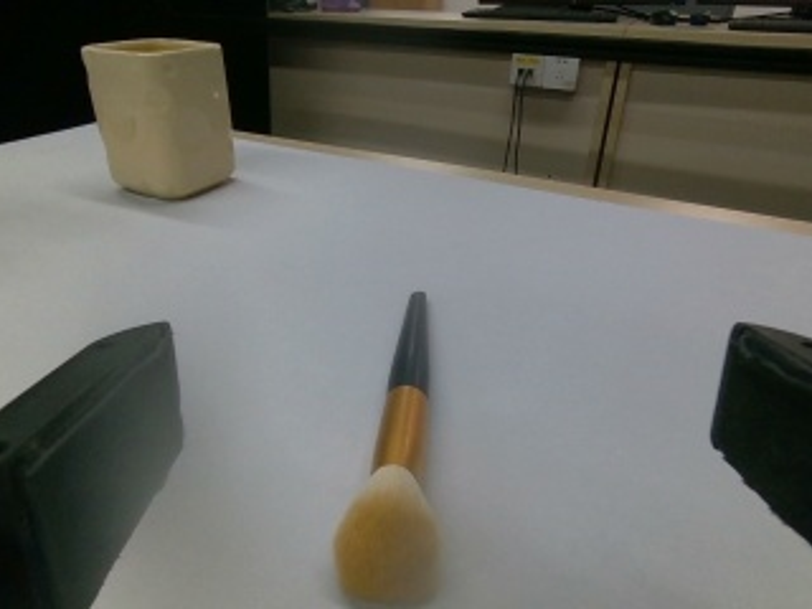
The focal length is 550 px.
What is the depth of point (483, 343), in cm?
26.7
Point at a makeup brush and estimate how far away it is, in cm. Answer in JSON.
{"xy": [386, 544], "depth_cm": 14.9}
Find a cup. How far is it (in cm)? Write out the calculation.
Position in the image: (158, 85)
Opposite edges: (101, 125), (227, 110)
Size in the image = √((227 - 101)² + (125 - 110)²) = 127 px
True size ≈ 9.4 cm
Depth = focal length × true size / size in the image = 550 × 9.4 / 127 = 40.7 cm
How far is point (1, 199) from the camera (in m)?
0.435
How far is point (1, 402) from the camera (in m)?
0.225
